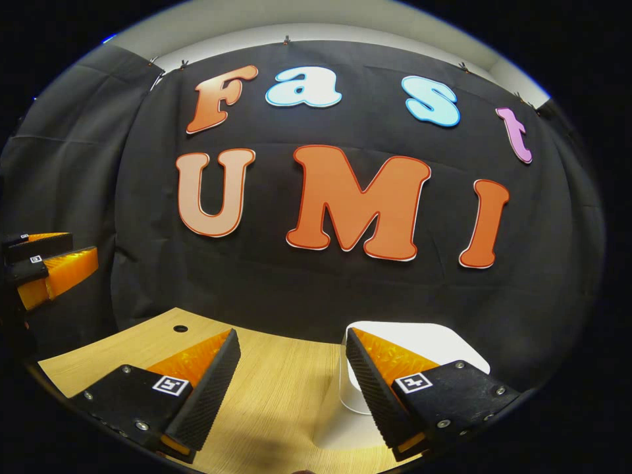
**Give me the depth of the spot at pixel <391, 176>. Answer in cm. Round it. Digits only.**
46

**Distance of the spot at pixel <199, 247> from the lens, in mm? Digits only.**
606

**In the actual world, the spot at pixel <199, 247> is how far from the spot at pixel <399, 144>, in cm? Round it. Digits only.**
68

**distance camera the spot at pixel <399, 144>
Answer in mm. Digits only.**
450

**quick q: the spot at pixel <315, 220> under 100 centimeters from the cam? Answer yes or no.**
Yes.

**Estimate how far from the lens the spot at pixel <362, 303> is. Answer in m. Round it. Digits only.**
0.54

